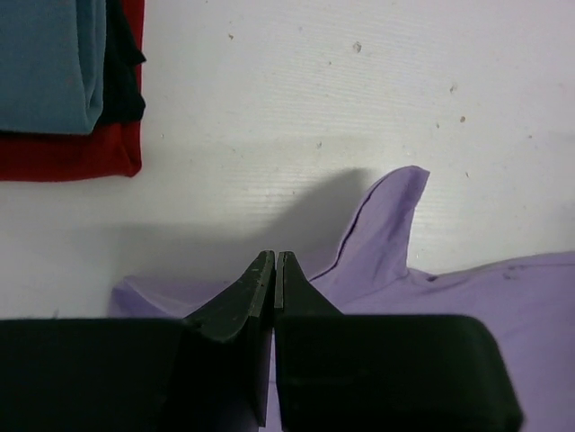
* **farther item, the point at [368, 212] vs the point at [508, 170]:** the point at [508, 170]
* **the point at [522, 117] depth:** 0.302 m
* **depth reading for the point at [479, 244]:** 0.296 m
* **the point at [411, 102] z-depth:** 0.282 m
